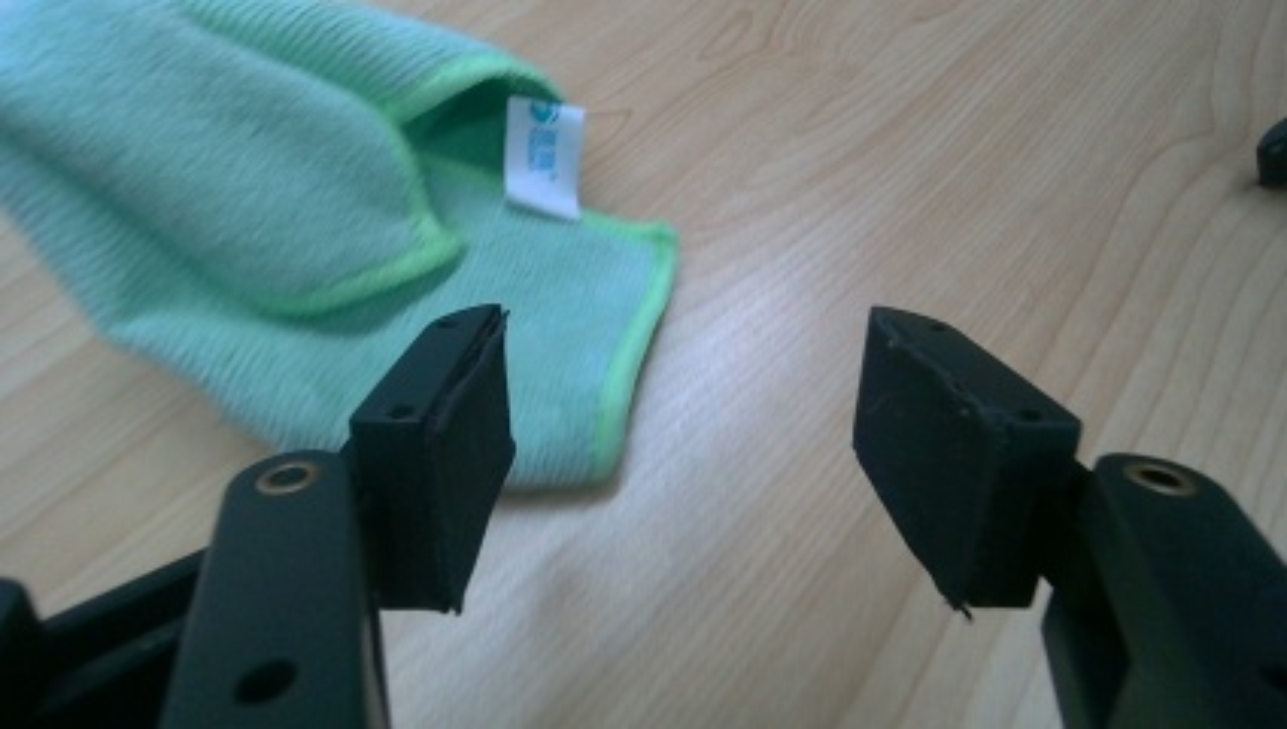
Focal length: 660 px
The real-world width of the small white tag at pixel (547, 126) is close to 2.2 centimetres.
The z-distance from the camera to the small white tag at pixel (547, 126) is 19.1 centimetres.
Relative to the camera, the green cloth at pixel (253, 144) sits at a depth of 15.6 centimetres.
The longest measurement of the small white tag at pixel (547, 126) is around 3.1 centimetres.
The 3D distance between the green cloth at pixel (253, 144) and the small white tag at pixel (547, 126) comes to 7.6 centimetres.
